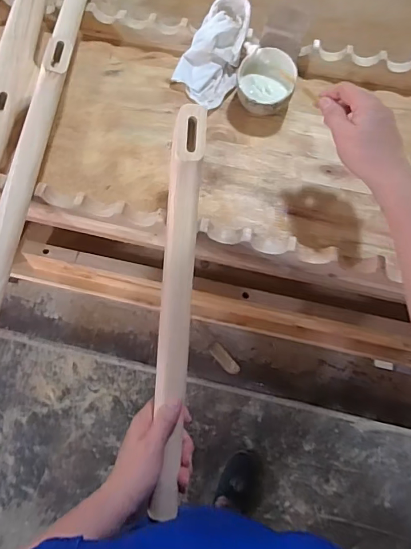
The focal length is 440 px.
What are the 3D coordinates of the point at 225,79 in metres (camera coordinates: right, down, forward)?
(0.030, -0.294, 0.619)

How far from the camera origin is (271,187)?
1.889ft

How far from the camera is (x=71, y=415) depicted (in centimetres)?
135.0

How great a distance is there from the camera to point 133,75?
2.070 ft

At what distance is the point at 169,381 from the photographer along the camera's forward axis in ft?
1.554

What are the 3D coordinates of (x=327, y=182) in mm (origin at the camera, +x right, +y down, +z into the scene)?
(161, -127, 582)

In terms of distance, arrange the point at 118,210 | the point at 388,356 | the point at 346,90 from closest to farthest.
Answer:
the point at 346,90 → the point at 118,210 → the point at 388,356

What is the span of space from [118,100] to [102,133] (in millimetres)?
69

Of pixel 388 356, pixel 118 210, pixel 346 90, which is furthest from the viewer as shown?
pixel 388 356

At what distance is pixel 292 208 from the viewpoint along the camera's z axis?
0.572 meters

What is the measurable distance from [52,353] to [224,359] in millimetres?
874

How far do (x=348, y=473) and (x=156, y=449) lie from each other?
1049mm

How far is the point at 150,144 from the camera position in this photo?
590 millimetres

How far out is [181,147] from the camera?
0.439 m

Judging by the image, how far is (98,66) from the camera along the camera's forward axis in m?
0.618

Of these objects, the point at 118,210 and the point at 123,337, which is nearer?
the point at 118,210

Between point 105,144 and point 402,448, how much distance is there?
119.9 cm

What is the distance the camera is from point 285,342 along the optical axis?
698 mm

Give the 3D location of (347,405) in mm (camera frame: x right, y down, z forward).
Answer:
(198, 175, 683)

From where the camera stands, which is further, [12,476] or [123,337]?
[12,476]

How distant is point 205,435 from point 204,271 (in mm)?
813

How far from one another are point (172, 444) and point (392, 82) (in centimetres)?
57.2
